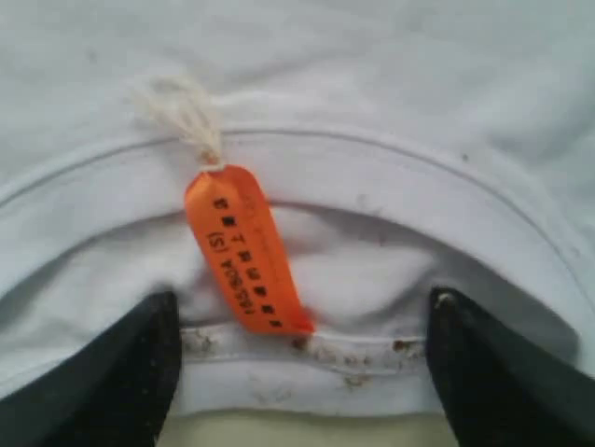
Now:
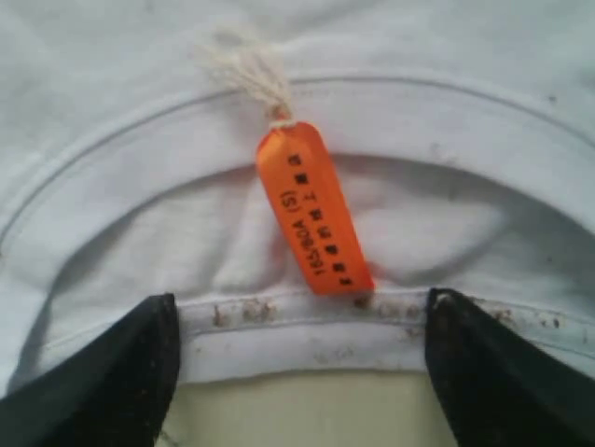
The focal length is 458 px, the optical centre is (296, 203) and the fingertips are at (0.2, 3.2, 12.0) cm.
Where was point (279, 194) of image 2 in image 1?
[205, 235]
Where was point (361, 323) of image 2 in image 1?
[299, 365]
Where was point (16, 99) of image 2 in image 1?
out of view
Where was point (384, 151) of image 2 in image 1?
[314, 198]
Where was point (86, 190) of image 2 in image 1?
[19, 231]
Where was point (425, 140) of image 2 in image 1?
[353, 191]
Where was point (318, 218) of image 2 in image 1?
[247, 259]
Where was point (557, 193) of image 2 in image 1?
[473, 243]
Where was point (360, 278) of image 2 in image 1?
[293, 321]
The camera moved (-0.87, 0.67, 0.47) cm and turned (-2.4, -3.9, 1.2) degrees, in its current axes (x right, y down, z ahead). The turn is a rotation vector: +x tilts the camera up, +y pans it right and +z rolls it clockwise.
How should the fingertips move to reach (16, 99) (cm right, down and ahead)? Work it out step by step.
Match in image 1: out of view, so can't triangulate
Estimated depth: about 11.4 cm
Right of the camera = (x - centre x) * depth / focal length = (16 - 296) * 11.4 / 458 = -7.0 cm
Down from the camera = (y - centre y) * depth / focal length = (99 - 203) * 11.4 / 458 = -2.6 cm
Offset = (right, down, depth) - fingertips = (-7.0, -2.6, 11.4) - (0.2, 3.2, 12.0) = (-7.2, -5.8, -0.6) cm
Is that point where the fingertips would close? no
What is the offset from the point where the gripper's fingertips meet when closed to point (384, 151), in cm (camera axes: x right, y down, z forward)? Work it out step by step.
Match in image 1: (314, 198)
Lens distortion: small
Corrected for the turn = (314, 198) rotated by (2.4, 3.9, -1.2) degrees = (345, 178)
Shift in x = 345 - 384 = -39 px
Pixels from centre = 345 - 296 = 49 px
Depth = (focal length * move right - pixels from centre * move ahead) / shift = (458 * (-0.87) - 49 * 0.47) / (-39) = (-398.46 - 23.03) / (-39) = -421.49 / (-39) = 10.8 cm
Right of the camera = (x - centre x) * depth / focal length = (384 - 296) * 10.8 / 458 = 2.1 cm
Down from the camera = (y - centre y) * depth / focal length = (151 - 203) * 10.8 / 458 = -1.2 cm
Offset = (right, down, depth) - fingertips = (2.1, -1.2, 10.8) - (0.2, 3.2, 12.0) = (1.9, -4.4, -1.2) cm
Is that point where the fingertips would close? no
